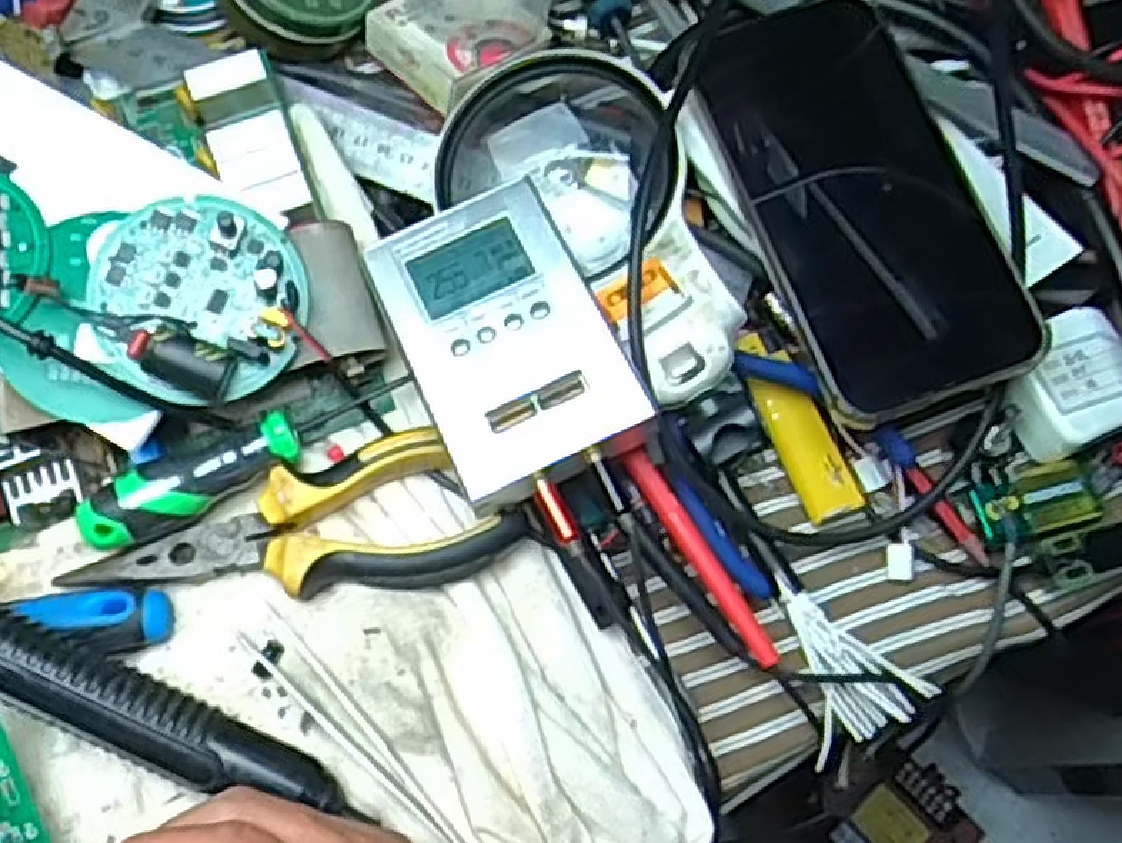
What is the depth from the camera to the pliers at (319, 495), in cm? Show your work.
Edge pixels: (55, 585), (530, 531)
Actual size across the view: about 16.6 cm
Apparent size = sqrt((530 - 55)^2 + (585 - 531)^2) = 478 px
Focal length: about 1040 px
Distance from the camera = focal length * actual size / apparent size = 1040 * 16.6 / 478 = 36.1 cm
